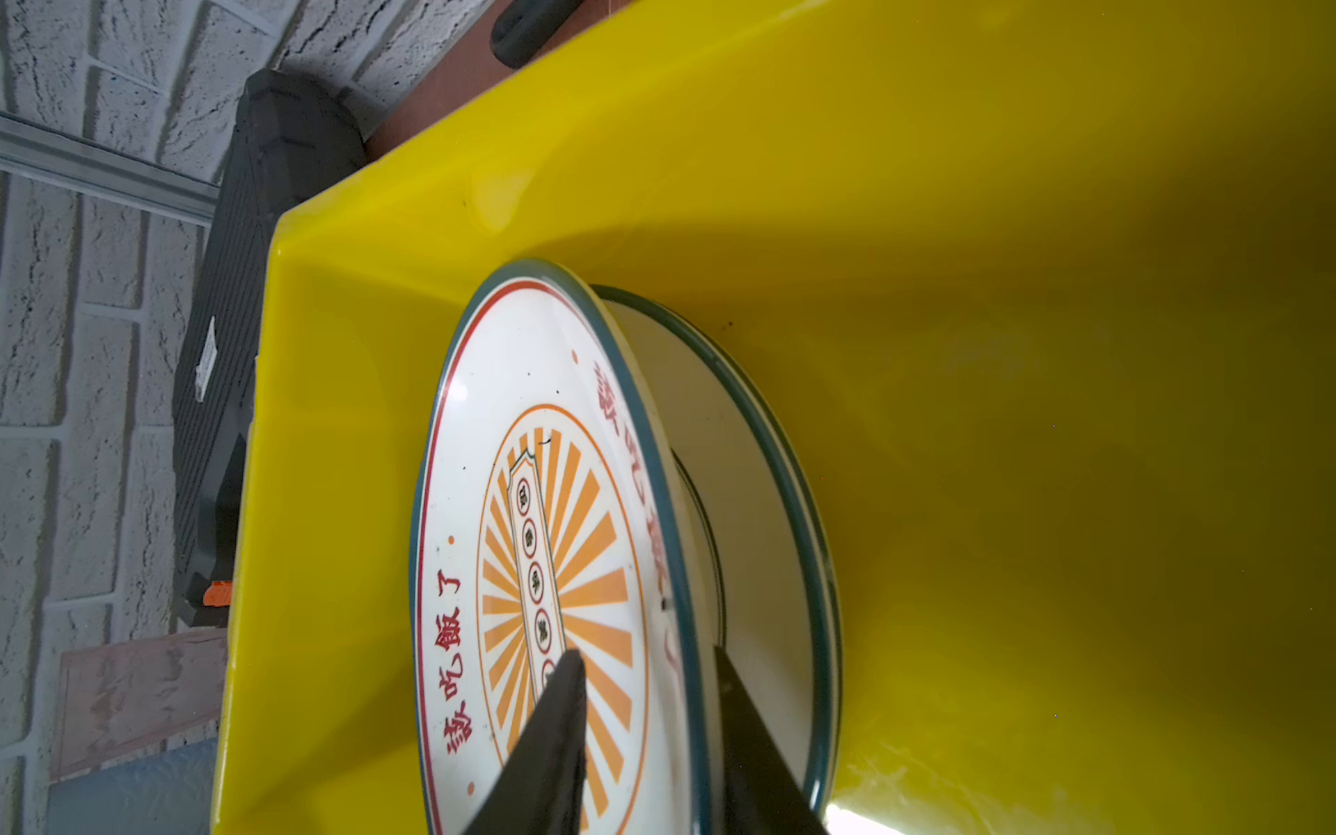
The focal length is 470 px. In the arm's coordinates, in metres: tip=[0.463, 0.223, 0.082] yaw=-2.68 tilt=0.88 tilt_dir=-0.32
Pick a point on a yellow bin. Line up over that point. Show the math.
Yellow bin: at (1046, 360)
Spot straight below the gripper: (648, 668)
Error right in the picture ≈ 0.068 m
Error up in the picture ≈ 0.061 m
Picture right, in the arm's axes = (cos(yaw), sin(yaw)) = (cos(-2.68), sin(-2.68)) = (-0.895, -0.445)
Picture up, in the arm's axes = (-sin(yaw), cos(yaw)) = (0.445, -0.895)
Move = error right × picture right + error up × picture up = 0.068 × (-0.895, -0.445) + 0.061 × (0.445, -0.895) = (-0.034, -0.085) m
New position = tip + move = (0.463, 0.223) + (-0.034, -0.085) = (0.429, 0.138) m
Length of the move = √((-0.034)² + (-0.085)²) = 0.092 m
Already lined up (within 0.02 m)? 0.092 ≥ 0.02, so no
